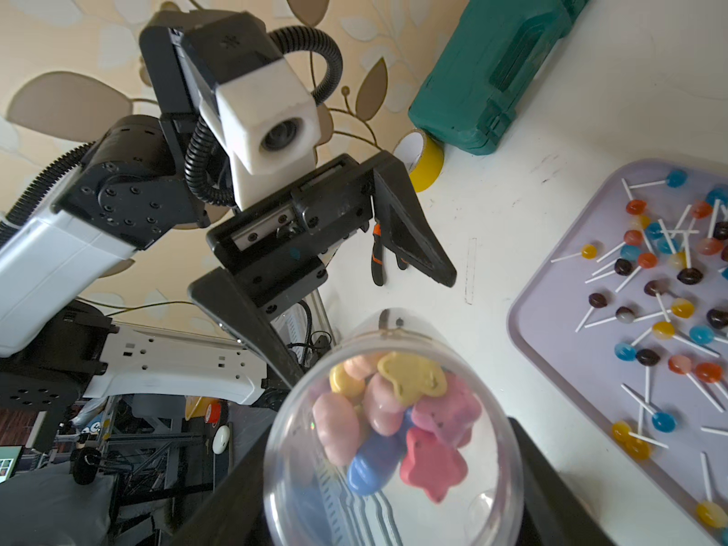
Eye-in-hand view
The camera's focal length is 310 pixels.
* **distance from camera to point (284,498):** 7.6 centimetres.
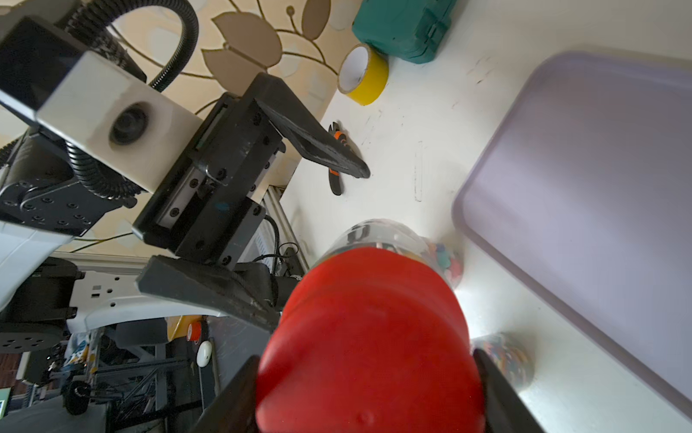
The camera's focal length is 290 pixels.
* **distance from camera to point (609,417):** 24.4 centimetres.
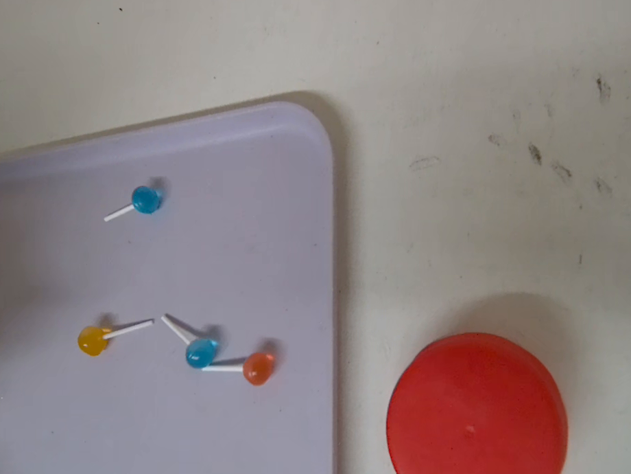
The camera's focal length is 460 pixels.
* **distance from camera to point (49,13):** 36.4 centimetres.
